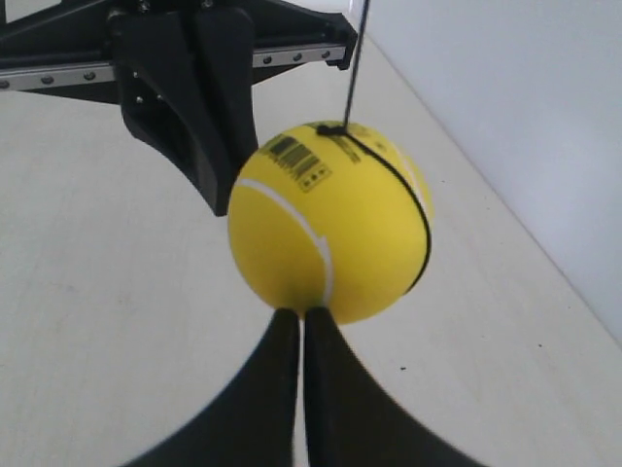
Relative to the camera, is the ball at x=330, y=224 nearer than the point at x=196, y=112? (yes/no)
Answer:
Yes
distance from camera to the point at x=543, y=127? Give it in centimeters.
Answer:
About 35.1 cm
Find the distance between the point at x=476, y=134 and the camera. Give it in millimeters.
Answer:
About 436 mm
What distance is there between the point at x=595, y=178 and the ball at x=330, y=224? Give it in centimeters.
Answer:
About 26.3 cm
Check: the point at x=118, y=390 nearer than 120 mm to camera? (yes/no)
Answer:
No
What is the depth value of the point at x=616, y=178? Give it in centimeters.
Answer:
About 29.0 cm
